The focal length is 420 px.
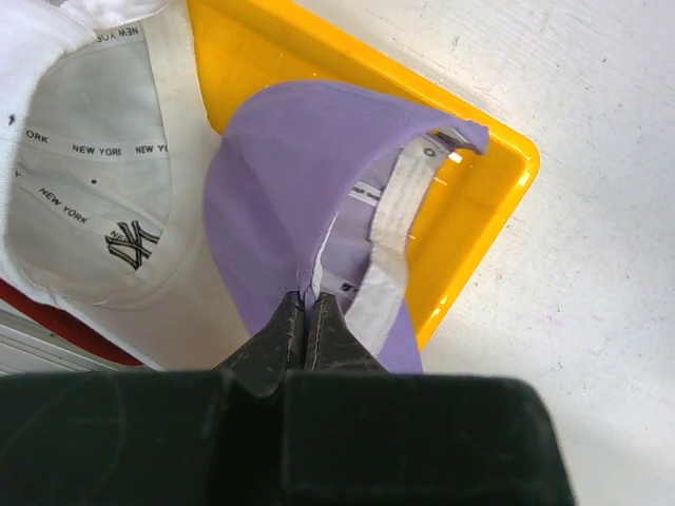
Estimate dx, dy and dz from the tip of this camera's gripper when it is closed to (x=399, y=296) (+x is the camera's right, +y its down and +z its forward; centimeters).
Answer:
(5.3, 1.0, 13.1)

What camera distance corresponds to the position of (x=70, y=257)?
0.25 meters

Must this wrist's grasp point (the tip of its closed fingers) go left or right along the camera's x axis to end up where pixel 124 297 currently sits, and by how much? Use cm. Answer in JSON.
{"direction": "left", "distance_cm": 11.9}

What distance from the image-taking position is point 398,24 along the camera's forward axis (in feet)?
0.97

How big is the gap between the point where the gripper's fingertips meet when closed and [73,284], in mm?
141

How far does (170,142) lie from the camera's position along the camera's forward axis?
11.31 inches

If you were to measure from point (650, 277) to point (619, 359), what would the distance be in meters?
0.08

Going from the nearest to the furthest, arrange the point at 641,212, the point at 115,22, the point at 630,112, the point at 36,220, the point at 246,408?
the point at 246,408, the point at 115,22, the point at 36,220, the point at 630,112, the point at 641,212

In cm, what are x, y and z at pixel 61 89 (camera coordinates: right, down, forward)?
(-18.5, -11.6, 28.3)

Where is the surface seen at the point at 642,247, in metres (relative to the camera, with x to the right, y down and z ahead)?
(0.267, -0.008, 0.349)

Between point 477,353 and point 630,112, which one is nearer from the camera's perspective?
point 630,112

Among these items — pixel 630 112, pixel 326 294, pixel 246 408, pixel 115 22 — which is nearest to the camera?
pixel 246 408

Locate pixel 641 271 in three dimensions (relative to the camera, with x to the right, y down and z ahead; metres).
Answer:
(0.271, 0.013, 0.355)

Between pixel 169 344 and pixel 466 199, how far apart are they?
9.05 inches

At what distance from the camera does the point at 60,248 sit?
255 millimetres

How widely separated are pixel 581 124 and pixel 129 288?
0.35m

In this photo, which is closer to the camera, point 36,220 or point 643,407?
point 36,220

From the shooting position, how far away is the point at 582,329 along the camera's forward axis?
14.63 inches

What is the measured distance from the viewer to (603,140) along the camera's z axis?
1.057 feet

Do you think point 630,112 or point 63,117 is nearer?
point 63,117

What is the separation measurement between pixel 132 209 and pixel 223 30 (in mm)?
143

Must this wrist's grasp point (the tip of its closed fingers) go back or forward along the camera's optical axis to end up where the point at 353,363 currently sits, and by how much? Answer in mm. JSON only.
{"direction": "back", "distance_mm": 66}

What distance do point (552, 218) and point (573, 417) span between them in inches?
8.09

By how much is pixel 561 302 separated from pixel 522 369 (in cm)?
7.3

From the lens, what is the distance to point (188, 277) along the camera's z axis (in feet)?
0.97

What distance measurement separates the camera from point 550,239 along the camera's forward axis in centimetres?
34.6

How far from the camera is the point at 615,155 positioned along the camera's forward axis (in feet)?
1.07
